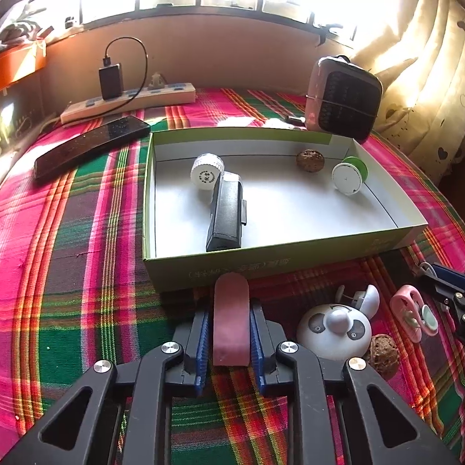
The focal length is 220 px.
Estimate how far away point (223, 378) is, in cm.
10.6
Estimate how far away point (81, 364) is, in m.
0.098
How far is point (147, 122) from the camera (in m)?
0.277
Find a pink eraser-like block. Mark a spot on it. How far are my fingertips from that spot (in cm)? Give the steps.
Where the fingertips would meet: at (227, 305), depth: about 13.1 cm
Pink eraser-like block: at (230, 345), depth: about 9.5 cm
Ahead = object depth - fingertip depth = 9.5 - 13.1 = -3.6 cm
Right of the fingertips: about 0.2 cm
Down from the fingertips: about 1.0 cm
Distance = sqrt(ahead^2 + right^2 + down^2) = sqrt((-3.6)^2 + 0.2^2 + 1.0^2) = 3.7 cm
